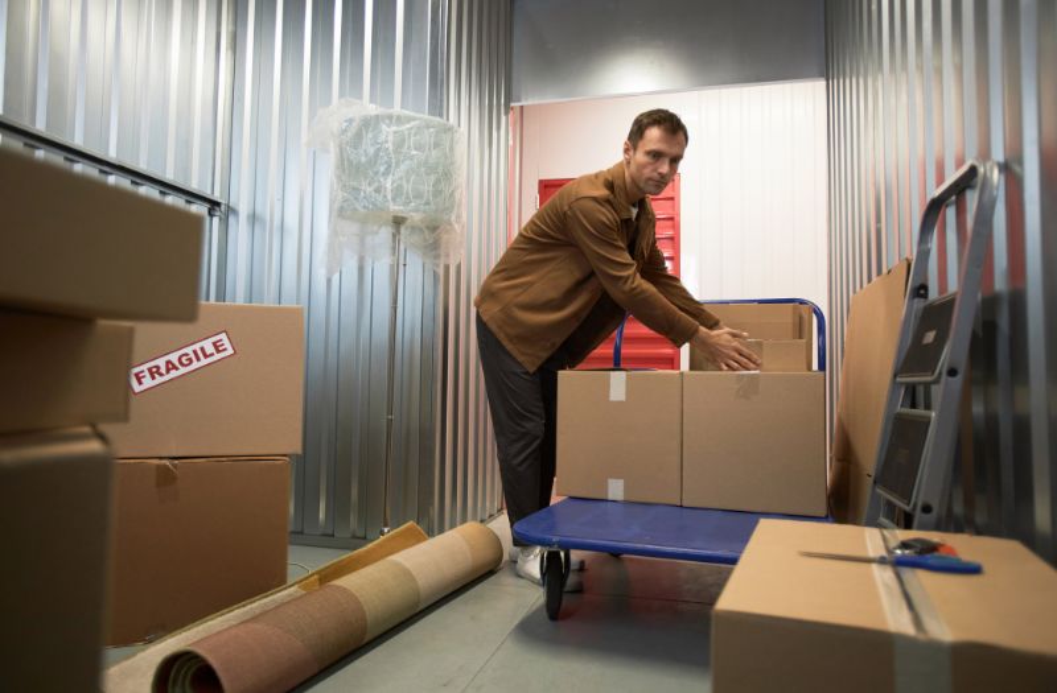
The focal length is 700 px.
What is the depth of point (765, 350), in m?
2.088
